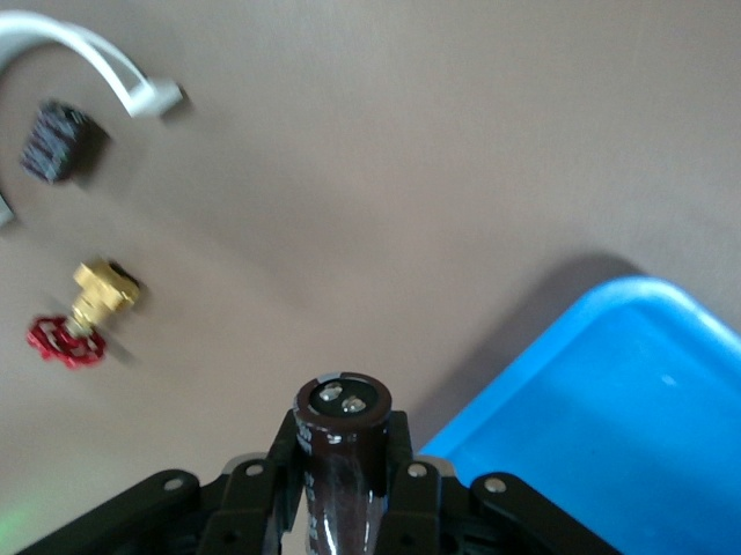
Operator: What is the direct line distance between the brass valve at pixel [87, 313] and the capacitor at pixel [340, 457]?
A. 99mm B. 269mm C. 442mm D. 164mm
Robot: B.
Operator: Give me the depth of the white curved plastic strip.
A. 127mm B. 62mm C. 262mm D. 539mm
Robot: C.
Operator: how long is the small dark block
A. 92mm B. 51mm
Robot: B.
